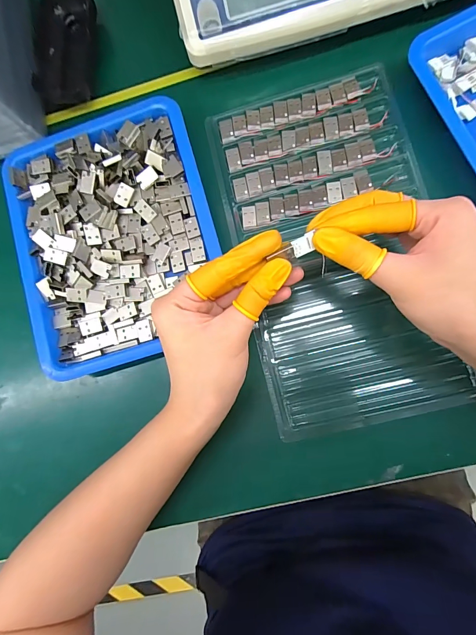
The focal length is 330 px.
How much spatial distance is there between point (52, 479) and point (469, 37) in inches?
20.43

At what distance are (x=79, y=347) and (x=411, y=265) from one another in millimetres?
265

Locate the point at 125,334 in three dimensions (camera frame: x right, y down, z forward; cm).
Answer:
(-9.5, 1.5, 28.8)

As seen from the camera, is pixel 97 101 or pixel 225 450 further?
pixel 97 101

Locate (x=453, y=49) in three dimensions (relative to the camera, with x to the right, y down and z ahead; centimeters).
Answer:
(18.1, -22.5, 27.3)

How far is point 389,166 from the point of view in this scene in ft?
0.91

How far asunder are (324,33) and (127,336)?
1.002 ft

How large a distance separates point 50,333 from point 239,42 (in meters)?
0.29

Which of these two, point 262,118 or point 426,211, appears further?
point 262,118

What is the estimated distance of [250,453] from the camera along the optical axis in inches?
10.74

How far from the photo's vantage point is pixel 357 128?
282mm

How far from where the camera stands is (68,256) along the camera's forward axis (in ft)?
0.96

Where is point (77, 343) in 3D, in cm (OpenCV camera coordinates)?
(-13.7, 2.2, 29.2)

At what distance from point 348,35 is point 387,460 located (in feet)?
1.18

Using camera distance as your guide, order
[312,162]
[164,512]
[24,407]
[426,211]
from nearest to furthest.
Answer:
1. [426,211]
2. [164,512]
3. [312,162]
4. [24,407]

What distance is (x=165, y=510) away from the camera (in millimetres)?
259

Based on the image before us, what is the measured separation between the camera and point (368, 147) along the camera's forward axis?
10.95 inches

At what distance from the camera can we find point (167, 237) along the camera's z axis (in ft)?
0.98

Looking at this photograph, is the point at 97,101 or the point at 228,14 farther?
the point at 97,101

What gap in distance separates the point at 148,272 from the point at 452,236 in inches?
8.98

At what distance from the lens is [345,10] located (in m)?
0.27

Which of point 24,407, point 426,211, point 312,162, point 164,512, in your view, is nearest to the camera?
point 426,211

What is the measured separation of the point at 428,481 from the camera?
0.40m
